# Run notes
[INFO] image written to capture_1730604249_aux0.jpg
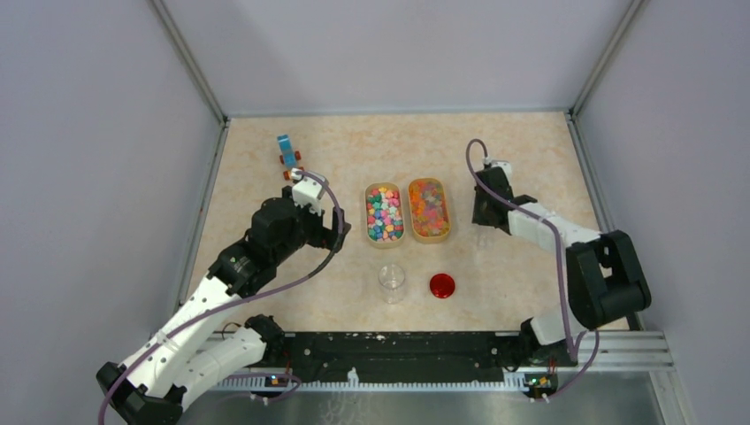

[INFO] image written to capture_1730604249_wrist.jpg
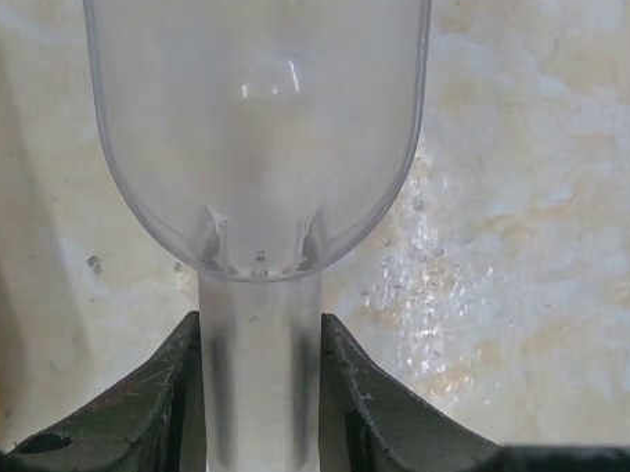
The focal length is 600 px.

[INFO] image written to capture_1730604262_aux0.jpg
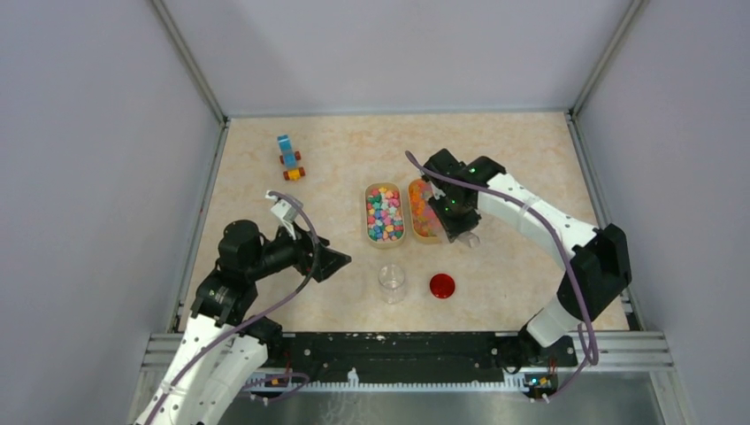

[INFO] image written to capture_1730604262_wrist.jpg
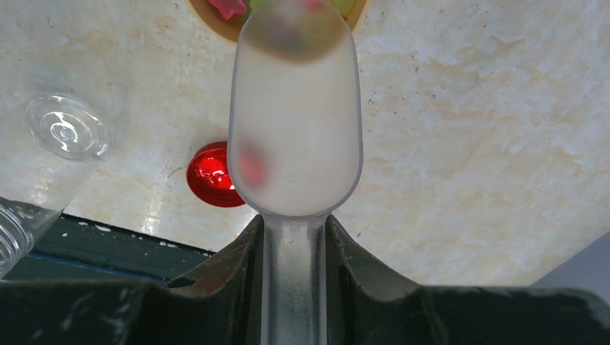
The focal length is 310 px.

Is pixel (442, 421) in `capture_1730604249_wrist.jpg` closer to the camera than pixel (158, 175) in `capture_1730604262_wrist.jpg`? Yes
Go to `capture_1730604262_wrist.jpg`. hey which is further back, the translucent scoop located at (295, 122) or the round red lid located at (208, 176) The round red lid
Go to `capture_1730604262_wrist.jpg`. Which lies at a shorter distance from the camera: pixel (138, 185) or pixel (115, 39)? Pixel (115, 39)
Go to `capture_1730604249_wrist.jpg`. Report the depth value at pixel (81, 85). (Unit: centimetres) Approx. 17.3 cm
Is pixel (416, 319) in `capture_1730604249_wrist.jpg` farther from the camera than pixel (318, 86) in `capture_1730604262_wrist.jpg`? Yes
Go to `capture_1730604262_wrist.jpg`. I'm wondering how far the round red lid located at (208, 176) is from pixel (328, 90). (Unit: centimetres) Approx. 18.1 cm
